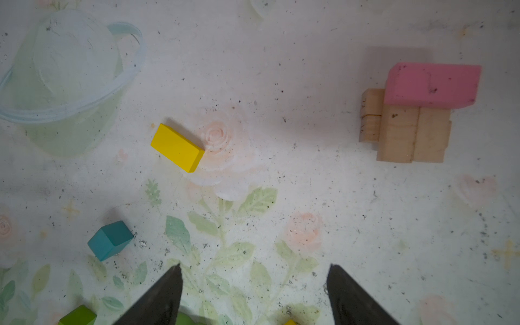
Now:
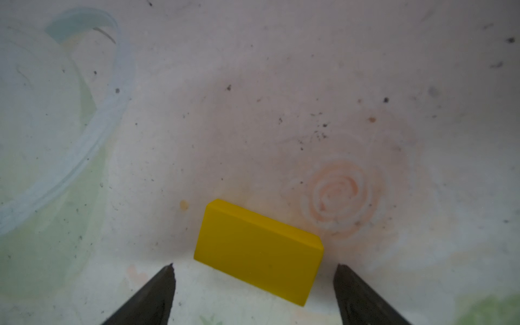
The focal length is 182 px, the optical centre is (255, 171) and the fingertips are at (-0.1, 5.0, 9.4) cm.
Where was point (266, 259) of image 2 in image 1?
[178, 149]
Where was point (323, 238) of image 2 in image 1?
[206, 152]
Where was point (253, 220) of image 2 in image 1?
[177, 134]
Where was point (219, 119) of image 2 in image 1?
[176, 91]
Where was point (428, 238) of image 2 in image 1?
[243, 160]
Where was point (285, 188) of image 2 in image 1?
[196, 127]
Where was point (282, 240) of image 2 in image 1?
[185, 143]
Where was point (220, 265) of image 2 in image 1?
[160, 149]
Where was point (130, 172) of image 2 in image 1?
[132, 104]
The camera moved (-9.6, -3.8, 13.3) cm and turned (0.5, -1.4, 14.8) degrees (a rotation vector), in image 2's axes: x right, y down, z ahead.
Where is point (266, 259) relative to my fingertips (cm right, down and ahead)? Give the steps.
In image 1: (178, 149)
Lens distortion: small, but non-square pixels can throw off triangulation
Depth ~ 8.9 cm
Right of the camera ~ 0.6 cm
Down from the camera ~ 4.0 cm
From the fingertips = (right, down, depth) - fingertips = (0.6, 4.0, 8.9) - (-0.1, 5.0, 9.4) = (0.7, -1.0, -0.5) cm
If I closed now, would that point be between the fingertips? maybe
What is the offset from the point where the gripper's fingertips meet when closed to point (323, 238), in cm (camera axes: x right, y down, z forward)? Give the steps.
In image 1: (206, 152)
Lens distortion: small
Corrected for the turn = (206, 152) rotated by (-0.5, 1.4, -14.8) degrees = (208, 166)
Parallax in x = 208 - 323 = -115 px
Pixels from centre = 208 - 255 = -47 px
Depth = (focal length * move right - pixels from centre * move ahead) / parallax = (182 * (-9.6) - (-47) * 13.3) / (-115) = (-1747.2 - (-625.1)) / (-115) = -1122.1 / (-115) = 9.8 cm
Right of the camera ~ 3.7 cm
Down from the camera ~ 3.3 cm
From the fingertips = (right, down, depth) - fingertips = (3.7, 3.3, 9.8) - (-0.1, 5.0, 9.4) = (3.8, -1.7, 0.4) cm
If I closed now, would that point be between the fingertips? maybe
